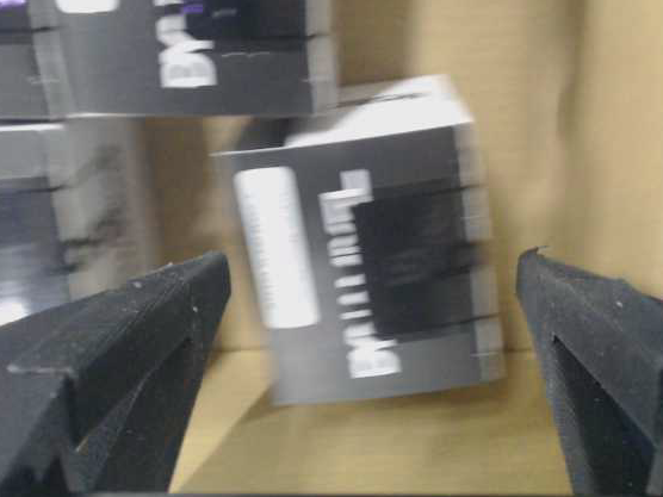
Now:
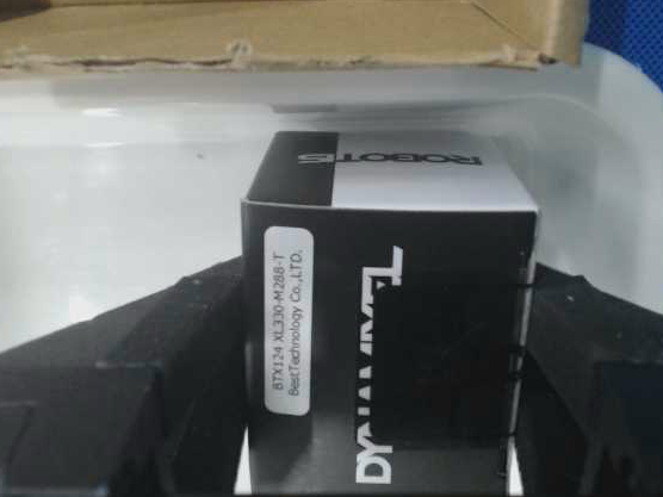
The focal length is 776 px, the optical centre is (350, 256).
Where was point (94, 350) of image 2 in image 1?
on the gripper
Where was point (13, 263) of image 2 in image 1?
out of view
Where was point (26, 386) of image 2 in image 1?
on the gripper
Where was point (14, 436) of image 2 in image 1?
out of view
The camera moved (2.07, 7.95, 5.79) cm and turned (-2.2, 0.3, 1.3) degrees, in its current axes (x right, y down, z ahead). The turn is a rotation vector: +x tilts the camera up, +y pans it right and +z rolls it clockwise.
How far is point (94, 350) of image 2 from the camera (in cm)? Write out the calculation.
Match in image 1: it moves with the camera, so can't triangulate
Depth ≈ 9.3 cm
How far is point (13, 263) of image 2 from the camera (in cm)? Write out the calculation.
Match in image 1: out of view, so can't triangulate
Depth ≈ 19.2 cm
